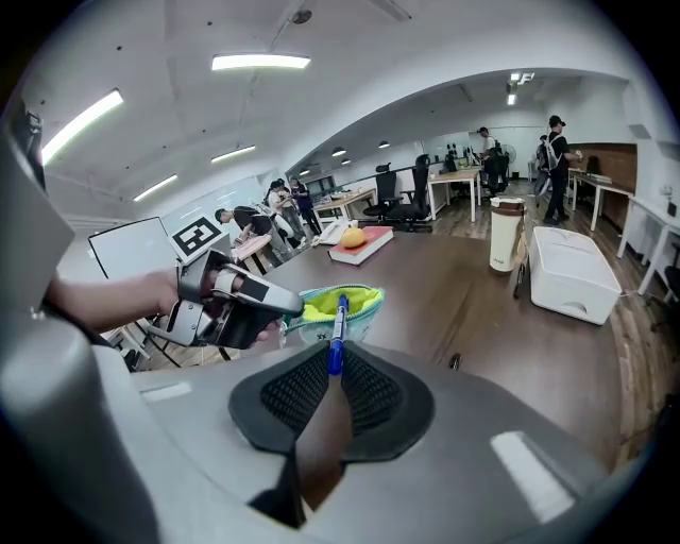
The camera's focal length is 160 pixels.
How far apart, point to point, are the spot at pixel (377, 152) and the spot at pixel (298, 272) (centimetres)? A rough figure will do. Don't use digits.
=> five hundred seventy-eight centimetres
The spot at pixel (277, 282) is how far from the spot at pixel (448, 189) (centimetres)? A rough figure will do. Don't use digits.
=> four hundred two centimetres
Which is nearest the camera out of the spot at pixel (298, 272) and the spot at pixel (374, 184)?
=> the spot at pixel (298, 272)
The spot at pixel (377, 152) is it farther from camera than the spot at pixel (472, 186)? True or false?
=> true
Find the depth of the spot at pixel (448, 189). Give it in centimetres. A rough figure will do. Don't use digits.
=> three hundred one centimetres
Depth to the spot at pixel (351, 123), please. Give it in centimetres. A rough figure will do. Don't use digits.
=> two hundred fifty-seven centimetres
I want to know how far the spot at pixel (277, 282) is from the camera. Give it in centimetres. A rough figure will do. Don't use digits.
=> seventy-one centimetres
